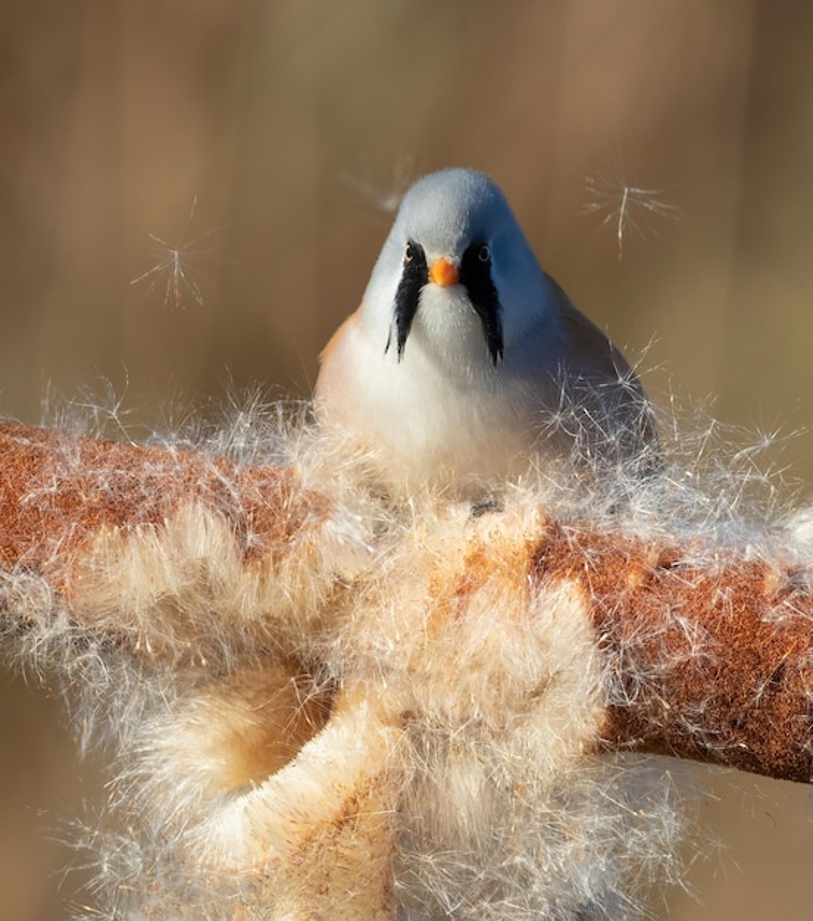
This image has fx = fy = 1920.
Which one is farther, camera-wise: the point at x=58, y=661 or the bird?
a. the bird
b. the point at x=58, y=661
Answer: a. the bird
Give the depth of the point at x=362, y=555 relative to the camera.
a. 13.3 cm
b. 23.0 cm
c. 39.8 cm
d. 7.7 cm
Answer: b. 23.0 cm
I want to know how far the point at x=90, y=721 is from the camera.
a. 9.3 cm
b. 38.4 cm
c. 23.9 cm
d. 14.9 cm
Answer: c. 23.9 cm
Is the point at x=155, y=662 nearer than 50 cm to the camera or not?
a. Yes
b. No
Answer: a. Yes
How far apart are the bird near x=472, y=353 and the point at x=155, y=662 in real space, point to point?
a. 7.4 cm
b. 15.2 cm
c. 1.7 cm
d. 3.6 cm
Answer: a. 7.4 cm
